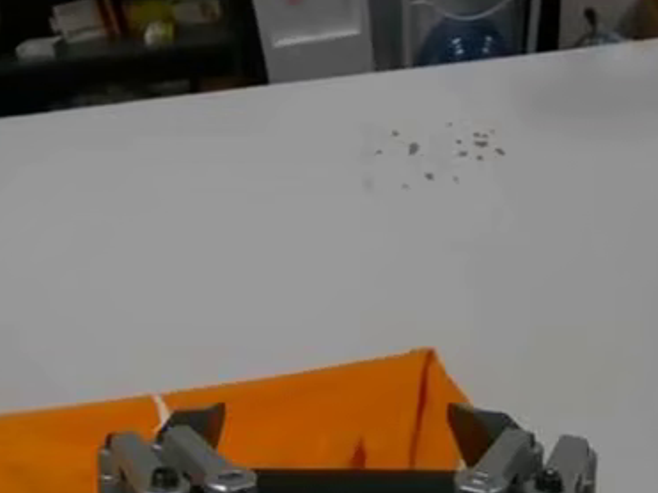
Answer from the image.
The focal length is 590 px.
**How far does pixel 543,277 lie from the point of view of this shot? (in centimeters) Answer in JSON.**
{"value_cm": 37.6}

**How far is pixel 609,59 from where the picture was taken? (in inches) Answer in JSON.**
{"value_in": 22.4}

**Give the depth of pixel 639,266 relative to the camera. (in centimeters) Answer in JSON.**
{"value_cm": 37.3}

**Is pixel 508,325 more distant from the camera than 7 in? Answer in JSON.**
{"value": true}

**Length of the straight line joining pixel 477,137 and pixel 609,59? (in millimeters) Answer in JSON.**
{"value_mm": 173}

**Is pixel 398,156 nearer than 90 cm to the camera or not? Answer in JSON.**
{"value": true}

